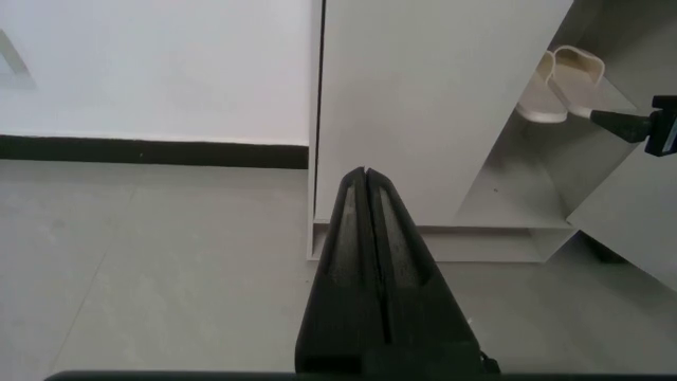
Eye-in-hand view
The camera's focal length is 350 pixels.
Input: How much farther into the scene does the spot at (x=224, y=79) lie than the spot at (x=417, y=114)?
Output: The spot at (x=224, y=79) sits 21.9 cm further back.
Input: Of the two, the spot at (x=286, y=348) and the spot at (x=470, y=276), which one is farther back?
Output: The spot at (x=470, y=276) is the farther one.
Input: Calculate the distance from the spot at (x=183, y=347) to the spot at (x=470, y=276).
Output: Straight line: 53.5 cm.
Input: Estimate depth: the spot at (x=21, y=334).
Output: Approximately 53.4 cm.
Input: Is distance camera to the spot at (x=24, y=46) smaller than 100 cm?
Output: Yes
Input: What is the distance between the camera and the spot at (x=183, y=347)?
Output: It's about 54.2 cm away.
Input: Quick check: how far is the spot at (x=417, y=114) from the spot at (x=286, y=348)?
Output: Roughly 41.7 cm in a straight line.
